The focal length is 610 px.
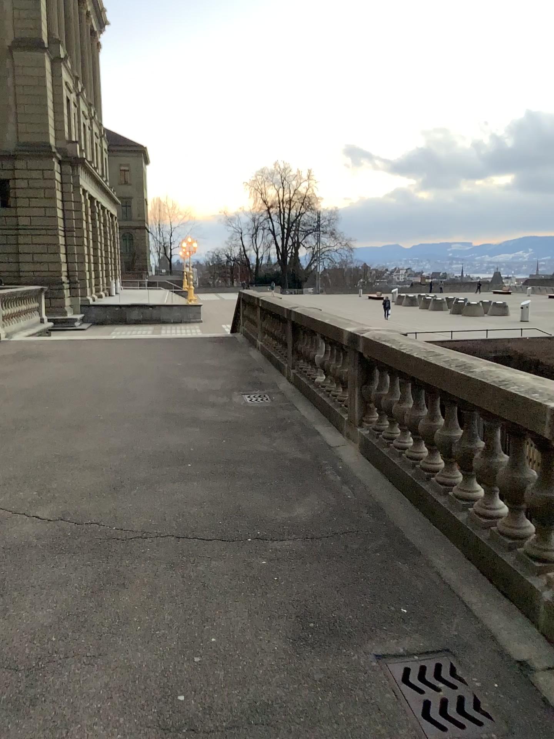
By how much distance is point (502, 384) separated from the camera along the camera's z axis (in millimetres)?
3119

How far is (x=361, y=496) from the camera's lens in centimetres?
443

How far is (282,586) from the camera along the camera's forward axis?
10.3ft

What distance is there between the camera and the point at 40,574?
3.15 m

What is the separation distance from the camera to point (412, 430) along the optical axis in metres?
4.59

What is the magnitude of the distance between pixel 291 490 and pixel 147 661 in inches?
81.8

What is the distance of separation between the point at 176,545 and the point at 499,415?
75.8 inches

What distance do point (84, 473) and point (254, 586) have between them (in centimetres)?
206

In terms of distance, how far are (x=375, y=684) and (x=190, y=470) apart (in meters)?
2.60

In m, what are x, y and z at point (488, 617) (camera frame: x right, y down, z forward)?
(1.00, 1.21, 2.91)

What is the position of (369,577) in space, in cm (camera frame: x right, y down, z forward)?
(50, 115, 327)

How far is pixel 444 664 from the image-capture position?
2600 millimetres

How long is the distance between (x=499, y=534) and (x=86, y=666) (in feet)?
6.92

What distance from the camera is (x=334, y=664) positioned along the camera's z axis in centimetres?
257

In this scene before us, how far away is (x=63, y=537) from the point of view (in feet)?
11.7

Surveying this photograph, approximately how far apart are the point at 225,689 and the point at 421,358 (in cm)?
236

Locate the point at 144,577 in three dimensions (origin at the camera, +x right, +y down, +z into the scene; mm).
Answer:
(-675, 1109, 3156)

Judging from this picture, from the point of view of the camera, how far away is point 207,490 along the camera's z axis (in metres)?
4.40
